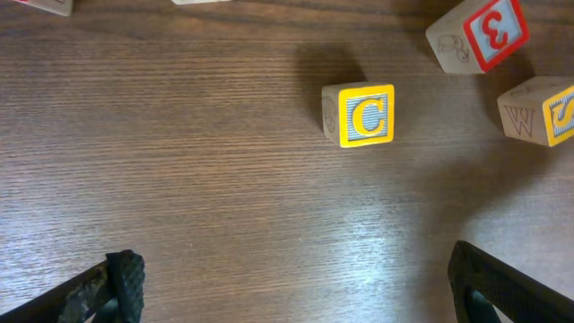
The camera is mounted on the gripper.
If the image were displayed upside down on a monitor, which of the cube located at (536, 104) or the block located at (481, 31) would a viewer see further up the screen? The cube
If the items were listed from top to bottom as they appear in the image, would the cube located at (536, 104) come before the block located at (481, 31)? No
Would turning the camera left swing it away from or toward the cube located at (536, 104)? Away from
